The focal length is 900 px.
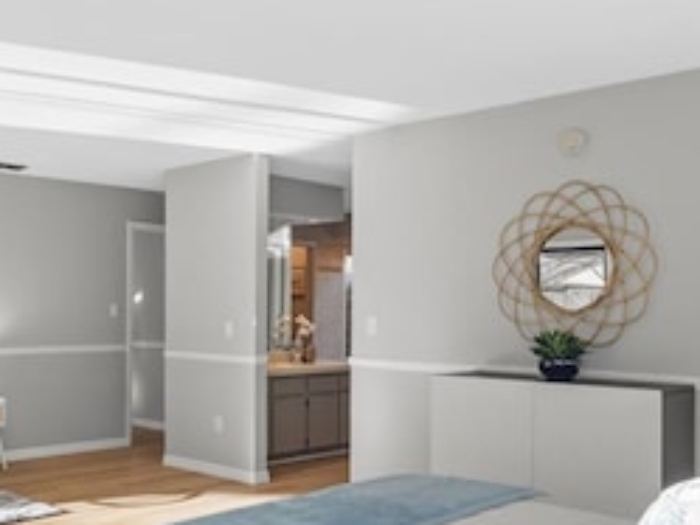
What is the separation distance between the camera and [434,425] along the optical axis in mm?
5120

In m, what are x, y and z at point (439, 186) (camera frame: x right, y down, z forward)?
(0.53, -0.46, 5.64)

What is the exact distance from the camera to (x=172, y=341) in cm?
732

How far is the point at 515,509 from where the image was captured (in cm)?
260

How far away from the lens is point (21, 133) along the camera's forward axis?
5712mm

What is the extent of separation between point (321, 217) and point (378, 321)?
278 centimetres

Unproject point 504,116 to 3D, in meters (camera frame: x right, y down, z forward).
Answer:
(0.88, -0.84, 5.39)

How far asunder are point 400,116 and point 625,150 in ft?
4.45

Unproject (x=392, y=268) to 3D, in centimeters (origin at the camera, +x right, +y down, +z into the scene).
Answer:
(26, 5, 587)

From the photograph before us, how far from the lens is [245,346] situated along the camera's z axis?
22.0 feet

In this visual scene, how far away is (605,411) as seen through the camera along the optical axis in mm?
4424

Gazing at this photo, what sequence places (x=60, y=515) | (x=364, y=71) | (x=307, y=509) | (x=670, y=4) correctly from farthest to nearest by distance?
(x=60, y=515)
(x=364, y=71)
(x=670, y=4)
(x=307, y=509)

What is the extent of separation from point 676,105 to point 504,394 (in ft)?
5.57

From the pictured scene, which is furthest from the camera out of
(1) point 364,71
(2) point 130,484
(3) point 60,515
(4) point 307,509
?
(2) point 130,484

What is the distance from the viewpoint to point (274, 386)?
7050 millimetres

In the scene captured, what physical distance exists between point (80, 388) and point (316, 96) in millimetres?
4134

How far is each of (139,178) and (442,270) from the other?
3.30 metres

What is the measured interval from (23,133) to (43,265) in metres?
2.14

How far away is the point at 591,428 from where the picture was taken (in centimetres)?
446

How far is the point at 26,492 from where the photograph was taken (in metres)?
5.94

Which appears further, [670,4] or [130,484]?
[130,484]

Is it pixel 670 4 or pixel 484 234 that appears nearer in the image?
pixel 670 4

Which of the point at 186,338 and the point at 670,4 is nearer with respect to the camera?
the point at 670,4
